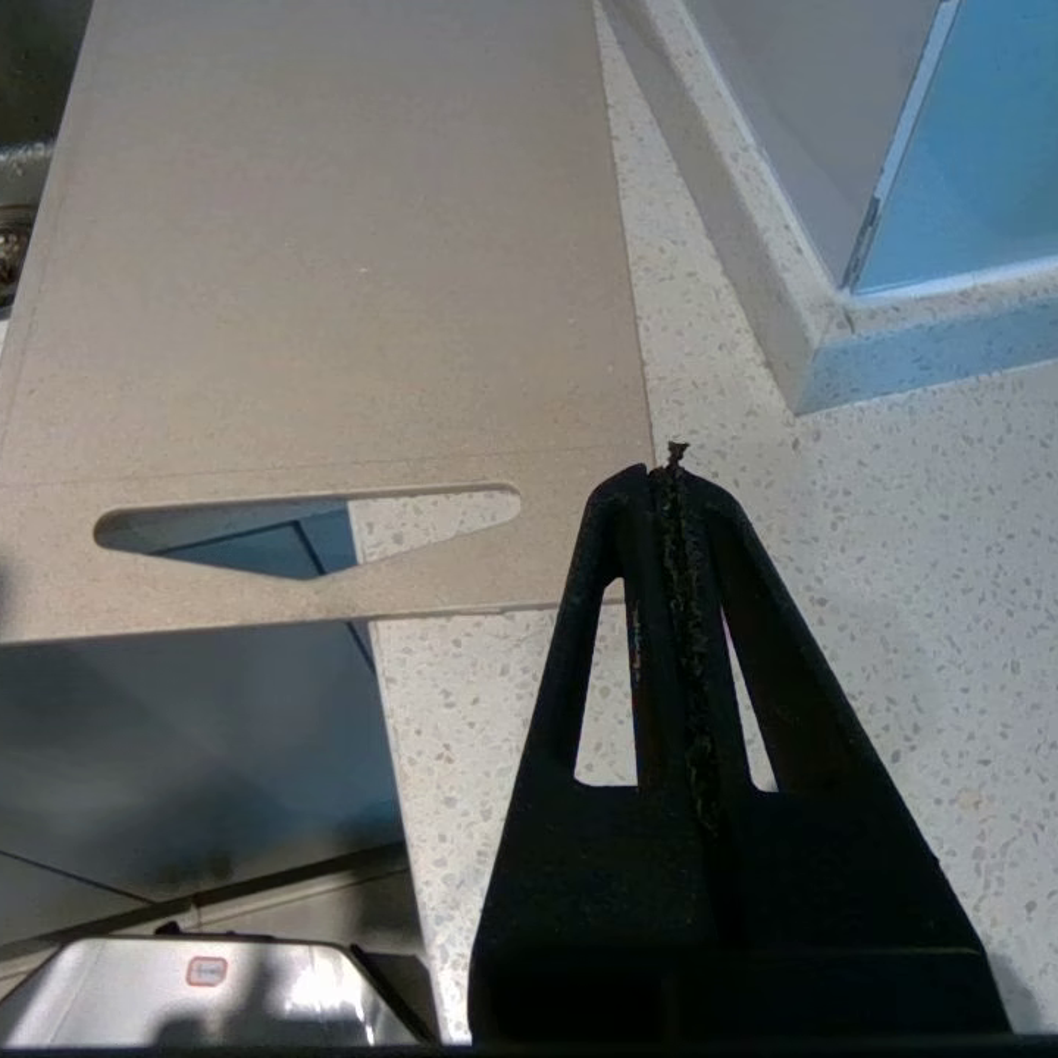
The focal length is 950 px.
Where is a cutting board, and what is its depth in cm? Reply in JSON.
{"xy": [319, 250], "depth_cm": 40.3}
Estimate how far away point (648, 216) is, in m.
0.414
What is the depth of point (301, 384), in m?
0.367
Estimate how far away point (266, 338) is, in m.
0.379
